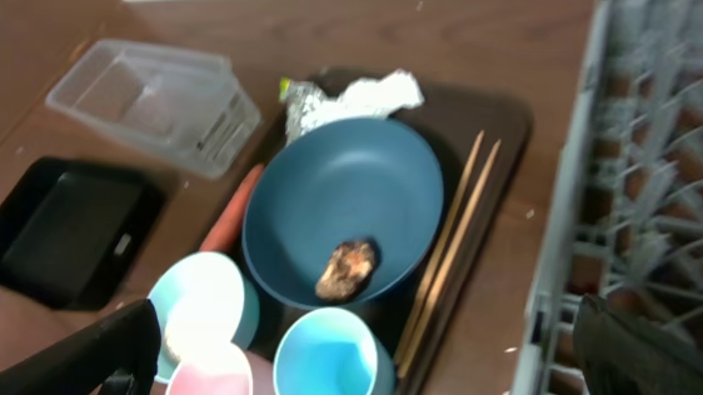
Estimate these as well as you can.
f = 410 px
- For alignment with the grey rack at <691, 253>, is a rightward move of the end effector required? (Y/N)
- Y
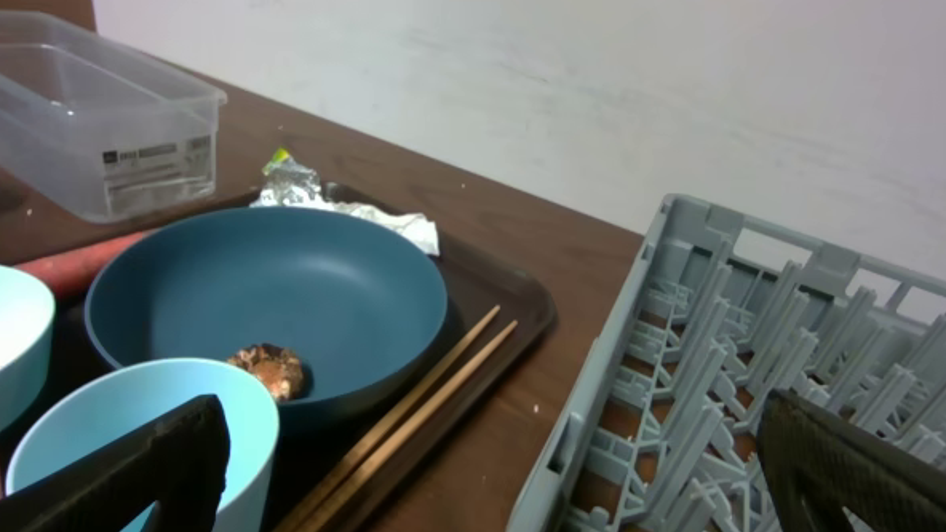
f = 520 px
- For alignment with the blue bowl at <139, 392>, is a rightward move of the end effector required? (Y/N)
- N
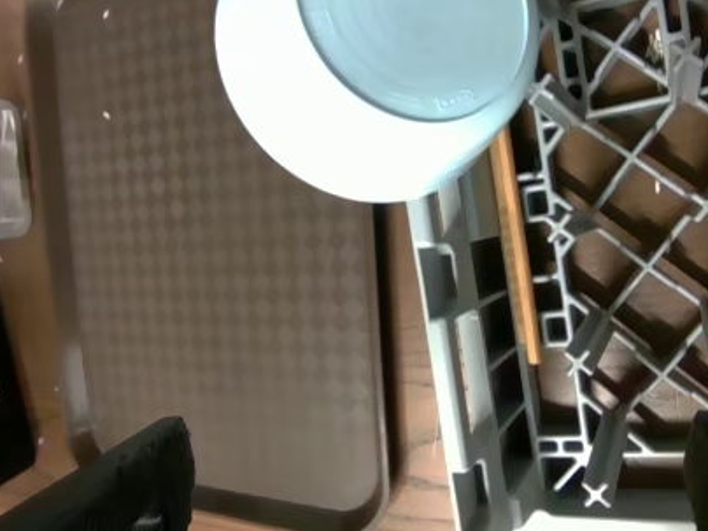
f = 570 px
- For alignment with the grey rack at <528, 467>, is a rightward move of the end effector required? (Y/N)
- Y
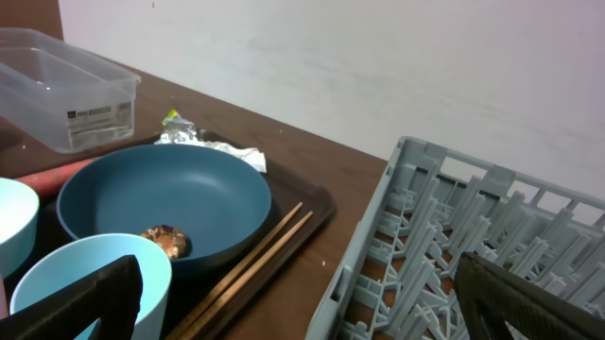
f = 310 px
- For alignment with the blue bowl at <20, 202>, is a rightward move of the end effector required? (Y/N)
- N
